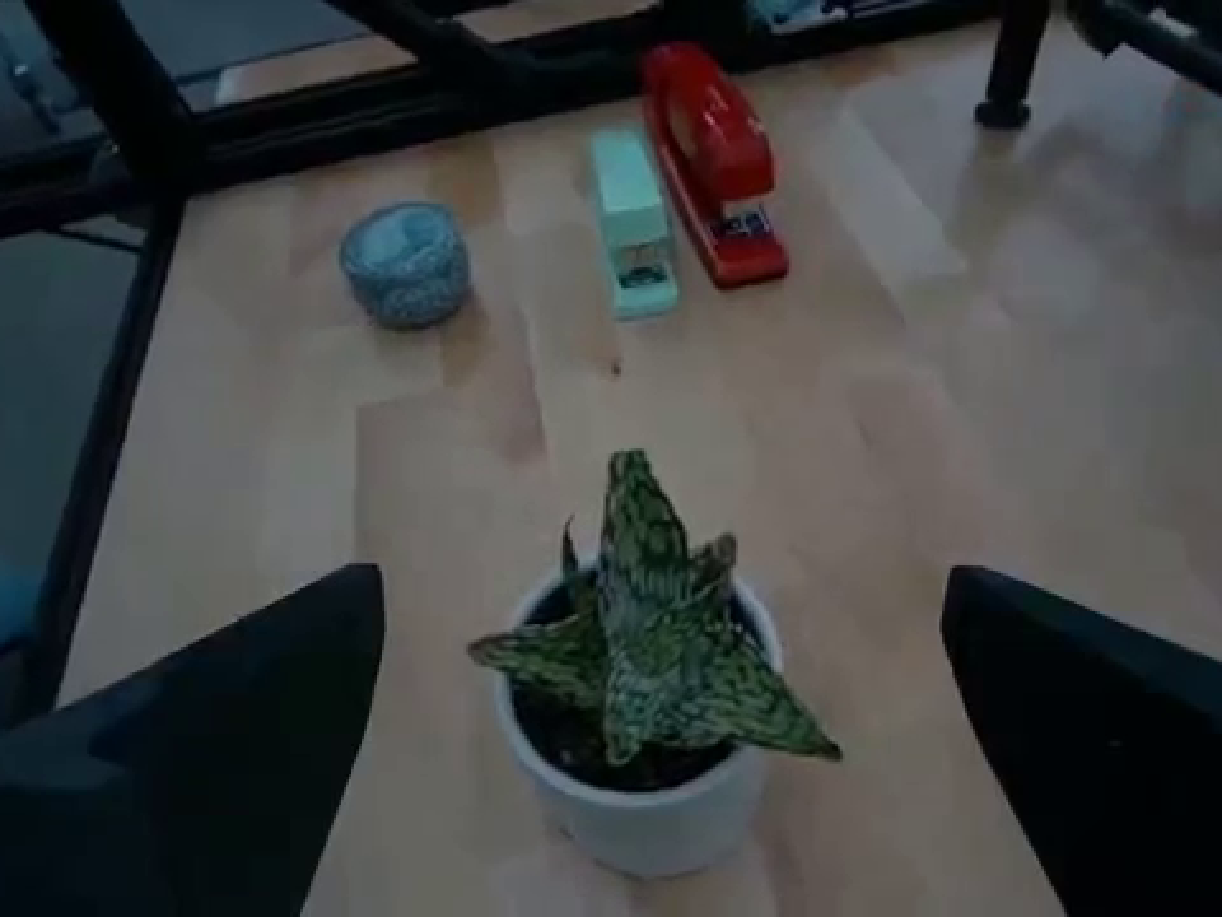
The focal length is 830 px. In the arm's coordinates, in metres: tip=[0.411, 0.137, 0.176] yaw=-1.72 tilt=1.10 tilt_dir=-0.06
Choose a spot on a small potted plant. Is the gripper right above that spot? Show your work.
Small potted plant: at (645, 699)
Where the gripper would land: below the picture
Error right in the picture ≈ -0.010 m
Error up in the picture ≈ 0.026 m
Picture right, in the arm's axes = (cos(yaw), sin(yaw)) = (cos(-1.72), sin(-1.72)) = (-0.149, -0.989)
Picture up, in the arm's axes = (-sin(yaw), cos(yaw)) = (0.989, -0.149)
Move = error right * picture right + error up * picture up = -0.010 * (-0.149, -0.989) + 0.026 * (0.989, -0.149) = (0.027, 0.006) m
Target = tip + move = (0.411, 0.137) + (0.027, 0.006) = (0.438, 0.143) m
Distance to move = sqrt(0.027^2 + 0.006^2) = 0.028 m
Lined up (within 0.02 m)? 0.028 >= 0.02, so no
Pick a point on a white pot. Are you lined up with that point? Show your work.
White pot: at (663, 831)
Where the gripper would land: below the picture
Error right in the picture ≈ -0.011 m
Error up in the picture ≈ 0.011 m
Picture right, in the arm's axes = (cos(yaw), sin(yaw)) = (cos(-1.72), sin(-1.72)) = (-0.149, -0.989)
Picture up, in the arm's axes = (-sin(yaw), cos(yaw)) = (0.989, -0.149)
Move = error right * picture right + error up * picture up = -0.011 * (-0.149, -0.989) + 0.011 * (0.989, -0.149) = (0.013, 0.009) m
Target = tip + move = (0.411, 0.137) + (0.013, 0.009) = (0.424, 0.146) m
Distance to move = sqrt(0.013^2 + 0.009^2) = 0.016 m
Lined up (within 0.02 m)? 0.016 < 0.02, so yes
